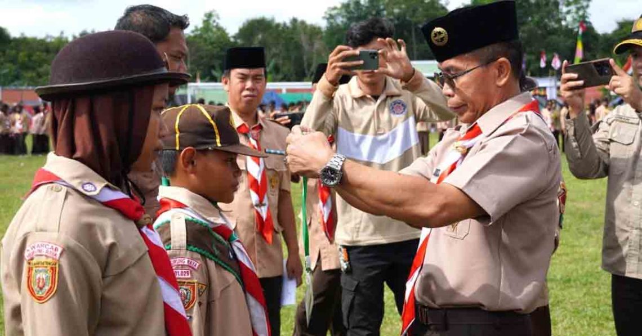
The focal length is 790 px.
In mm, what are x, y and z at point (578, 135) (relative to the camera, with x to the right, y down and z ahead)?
(1576, -200, 4828)

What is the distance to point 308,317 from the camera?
17.4 feet

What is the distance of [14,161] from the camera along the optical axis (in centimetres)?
2819

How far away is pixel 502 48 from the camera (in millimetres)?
3355

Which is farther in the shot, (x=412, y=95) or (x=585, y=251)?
(x=585, y=251)

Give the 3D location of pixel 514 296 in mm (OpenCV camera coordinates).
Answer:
(784, 523, 3199)

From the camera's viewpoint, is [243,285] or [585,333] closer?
[243,285]

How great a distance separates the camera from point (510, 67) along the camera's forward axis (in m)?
3.37

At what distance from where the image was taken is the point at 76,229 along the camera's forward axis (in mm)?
2121

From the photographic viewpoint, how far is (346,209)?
5.57 m

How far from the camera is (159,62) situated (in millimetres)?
2461

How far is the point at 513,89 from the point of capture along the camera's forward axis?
11.2 ft

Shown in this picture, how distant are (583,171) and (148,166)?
10.7 ft

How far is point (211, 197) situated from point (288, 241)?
2.19m

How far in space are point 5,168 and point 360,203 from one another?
24.1 meters

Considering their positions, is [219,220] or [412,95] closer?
[219,220]

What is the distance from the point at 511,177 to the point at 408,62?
1.91m

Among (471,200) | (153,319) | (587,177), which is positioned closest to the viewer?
(153,319)

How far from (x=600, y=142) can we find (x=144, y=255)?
3.58 metres

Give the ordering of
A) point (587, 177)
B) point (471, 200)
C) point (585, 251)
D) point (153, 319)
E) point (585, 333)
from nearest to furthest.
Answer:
point (153, 319) < point (471, 200) < point (587, 177) < point (585, 333) < point (585, 251)

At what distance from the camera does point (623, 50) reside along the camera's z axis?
4859 millimetres

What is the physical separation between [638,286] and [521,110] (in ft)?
6.46

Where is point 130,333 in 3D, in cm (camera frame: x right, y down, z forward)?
(-54, 47, 223)
